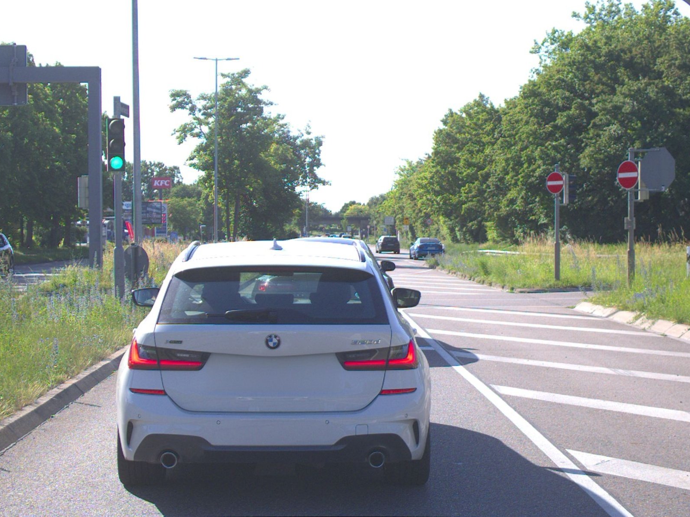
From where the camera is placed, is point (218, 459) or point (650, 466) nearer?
point (218, 459)

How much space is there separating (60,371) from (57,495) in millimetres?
5193

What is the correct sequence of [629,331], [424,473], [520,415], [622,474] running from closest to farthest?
1. [424,473]
2. [622,474]
3. [520,415]
4. [629,331]

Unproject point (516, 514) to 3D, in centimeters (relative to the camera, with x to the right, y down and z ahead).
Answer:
(94, 138, 806)

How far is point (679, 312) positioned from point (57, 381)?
1327cm

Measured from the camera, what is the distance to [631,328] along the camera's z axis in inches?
952

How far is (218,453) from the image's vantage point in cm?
758

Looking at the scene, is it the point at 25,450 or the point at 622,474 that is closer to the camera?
the point at 622,474

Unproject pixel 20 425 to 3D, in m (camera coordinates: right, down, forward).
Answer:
(-2.40, 1.22, 10.87)

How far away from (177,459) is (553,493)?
7.70 feet

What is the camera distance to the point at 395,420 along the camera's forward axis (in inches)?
304

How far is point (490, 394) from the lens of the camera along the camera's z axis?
13.9 metres

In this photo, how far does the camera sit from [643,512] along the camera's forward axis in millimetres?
8115

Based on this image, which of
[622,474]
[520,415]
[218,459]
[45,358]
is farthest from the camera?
[45,358]

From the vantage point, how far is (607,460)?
999cm

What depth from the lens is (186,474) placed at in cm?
779

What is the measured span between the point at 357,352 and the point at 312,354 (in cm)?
24

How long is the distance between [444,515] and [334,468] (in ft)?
2.65

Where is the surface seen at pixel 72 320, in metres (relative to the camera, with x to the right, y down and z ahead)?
(-3.49, 0.79, 18.84)

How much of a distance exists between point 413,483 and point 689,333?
49.3 feet

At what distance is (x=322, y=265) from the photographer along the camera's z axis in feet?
27.1

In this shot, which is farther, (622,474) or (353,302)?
(622,474)

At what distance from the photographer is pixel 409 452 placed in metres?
7.68
